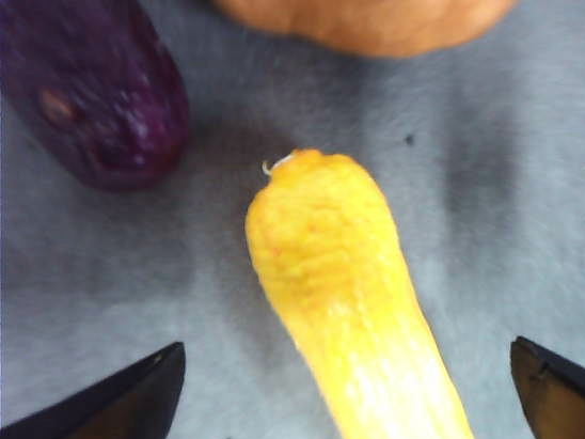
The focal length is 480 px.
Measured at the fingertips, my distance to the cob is 8 millimetres.
